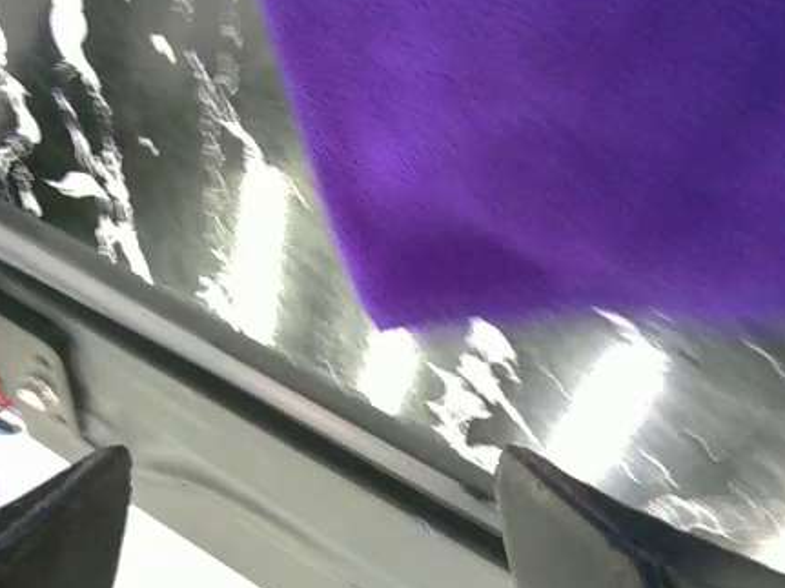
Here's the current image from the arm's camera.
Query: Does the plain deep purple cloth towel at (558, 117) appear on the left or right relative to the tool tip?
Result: It's right for the plain deep purple cloth towel at (558, 117).
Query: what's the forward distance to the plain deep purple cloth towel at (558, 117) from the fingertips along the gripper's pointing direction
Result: Looks like 3.1 centimeters.
